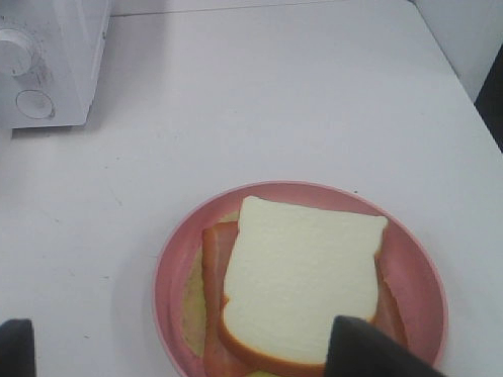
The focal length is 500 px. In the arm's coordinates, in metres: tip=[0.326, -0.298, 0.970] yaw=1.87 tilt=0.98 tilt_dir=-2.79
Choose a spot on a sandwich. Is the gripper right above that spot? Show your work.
Sandwich: at (302, 283)
Spot straight below the gripper: below the picture
Error right in the picture ≈ 0.074 m
Error up in the picture ≈ 0.121 m
Picture right, in the arm's axes = (cos(yaw), sin(yaw)) = (cos(1.87), sin(1.87)) = (-0.295, 0.956)
Picture up, in the arm's axes = (-sin(yaw), cos(yaw)) = (-0.956, -0.295)
Move = error right × picture right + error up × picture up = 0.074 × (-0.295, 0.956) + 0.121 × (-0.956, -0.295) = (-0.138, 0.035) m
Goal = tip + move = (0.326, -0.298) + (-0.138, 0.035) = (0.188, -0.263) m
Distance to move = √((-0.138)² + 0.035²) = 0.142 m
Lined up (within 0.02 m)? 0.142 ≥ 0.02, so no
